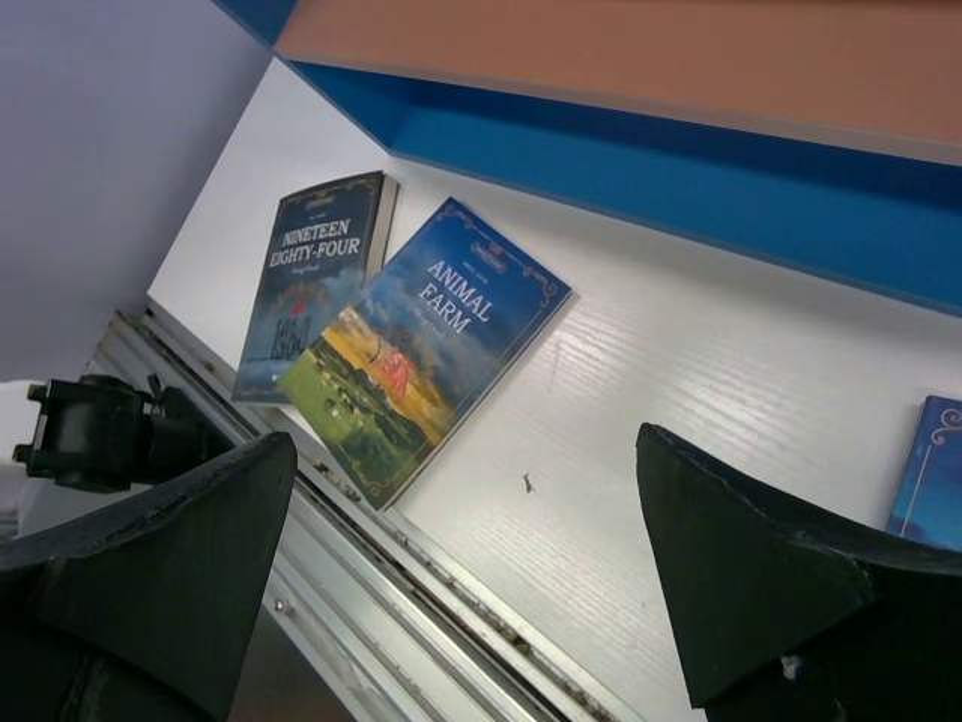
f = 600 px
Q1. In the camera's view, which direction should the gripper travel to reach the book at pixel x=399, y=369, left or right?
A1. left

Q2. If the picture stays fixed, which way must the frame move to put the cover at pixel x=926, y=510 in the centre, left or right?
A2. right

